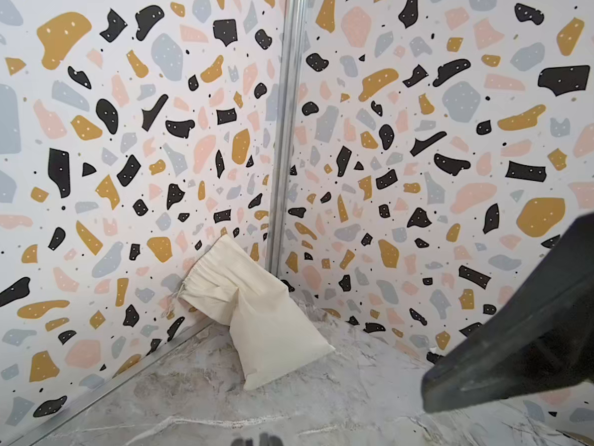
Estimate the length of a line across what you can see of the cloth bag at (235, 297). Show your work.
Real size ≈ 26.8 cm
Opposite edges: (203, 256), (291, 371)
Apparent size = sqrt((291 - 203)^2 + (371 - 256)^2) = 145 px
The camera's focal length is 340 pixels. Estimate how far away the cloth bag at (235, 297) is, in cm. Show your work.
Depth = focal length * real size / apparent size = 340 * 26.8 / 145 = 62.8 cm
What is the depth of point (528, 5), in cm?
48.4
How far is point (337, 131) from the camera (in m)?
0.698
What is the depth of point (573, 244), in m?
0.106
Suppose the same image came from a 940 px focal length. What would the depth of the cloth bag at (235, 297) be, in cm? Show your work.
Depth = focal length * real size / apparent size = 940 * 26.8 / 145 = 173.7 cm
